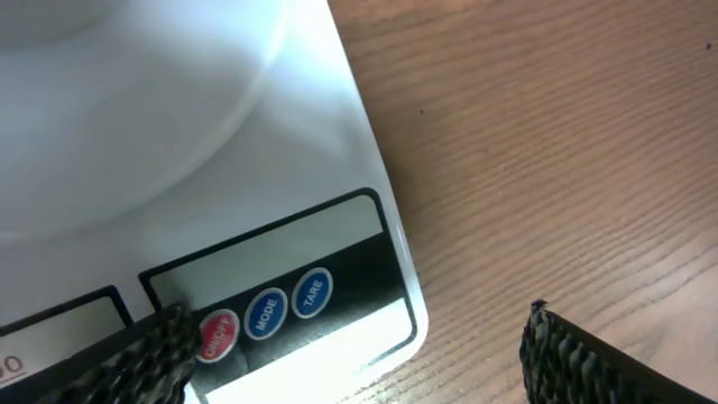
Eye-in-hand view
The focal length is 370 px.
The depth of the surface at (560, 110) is 6.5 in.
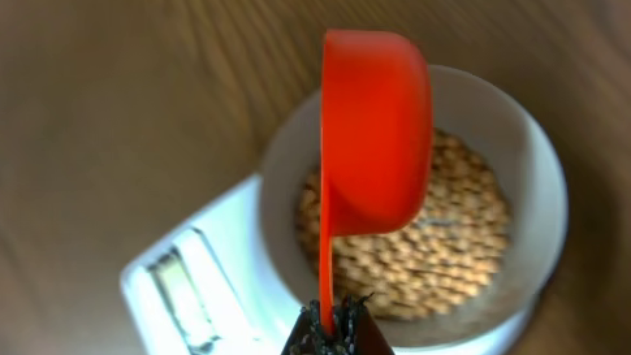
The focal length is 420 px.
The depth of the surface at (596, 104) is 9.6 in.
